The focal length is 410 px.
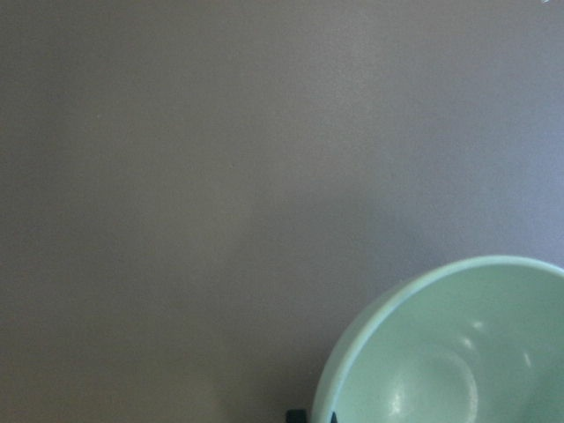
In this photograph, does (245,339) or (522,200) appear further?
(522,200)

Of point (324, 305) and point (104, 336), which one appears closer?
point (104, 336)

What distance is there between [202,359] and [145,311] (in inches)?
1.33

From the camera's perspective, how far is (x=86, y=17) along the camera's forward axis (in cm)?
20.7

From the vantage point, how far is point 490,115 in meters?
0.256

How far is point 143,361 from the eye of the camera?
7.20 inches

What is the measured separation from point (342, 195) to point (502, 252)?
0.337ft

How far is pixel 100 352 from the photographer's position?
0.590 ft

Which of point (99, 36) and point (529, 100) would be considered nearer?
point (99, 36)

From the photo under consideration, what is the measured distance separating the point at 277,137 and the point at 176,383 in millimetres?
130

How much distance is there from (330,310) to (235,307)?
0.048m

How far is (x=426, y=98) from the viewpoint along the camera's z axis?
0.810 ft

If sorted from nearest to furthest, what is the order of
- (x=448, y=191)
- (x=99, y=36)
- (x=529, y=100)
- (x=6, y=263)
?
(x=6, y=263), (x=99, y=36), (x=448, y=191), (x=529, y=100)

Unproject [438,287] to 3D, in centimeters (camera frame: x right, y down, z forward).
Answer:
(7.0, 3.3, 18.4)

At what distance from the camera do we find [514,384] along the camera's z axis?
0.627 ft

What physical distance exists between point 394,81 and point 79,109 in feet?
0.568

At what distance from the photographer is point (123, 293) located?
0.187m

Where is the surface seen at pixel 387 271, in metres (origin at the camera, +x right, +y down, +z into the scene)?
(0.056, 0.031, 0.219)

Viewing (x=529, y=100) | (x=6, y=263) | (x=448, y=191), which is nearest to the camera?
(x=6, y=263)

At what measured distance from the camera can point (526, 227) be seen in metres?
0.246

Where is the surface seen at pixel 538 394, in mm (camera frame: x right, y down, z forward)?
(117, 83, 186)

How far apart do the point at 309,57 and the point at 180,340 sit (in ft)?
0.545

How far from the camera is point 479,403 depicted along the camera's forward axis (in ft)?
0.640
